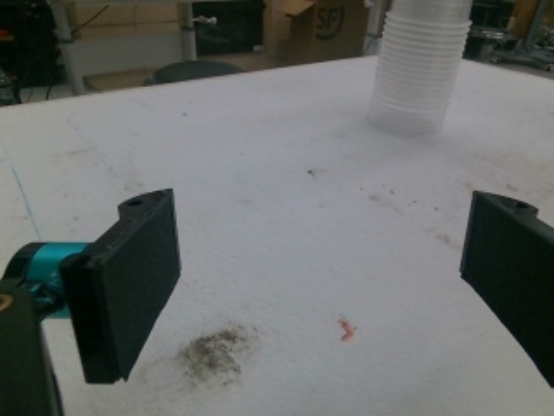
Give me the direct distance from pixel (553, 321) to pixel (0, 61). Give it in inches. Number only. 110.3
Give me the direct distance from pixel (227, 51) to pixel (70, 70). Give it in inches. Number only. 52.4
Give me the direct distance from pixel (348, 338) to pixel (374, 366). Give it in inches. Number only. 0.6
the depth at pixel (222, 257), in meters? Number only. 0.195
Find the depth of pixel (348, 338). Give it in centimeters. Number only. 15.6
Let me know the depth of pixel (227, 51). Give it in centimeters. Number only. 269.1
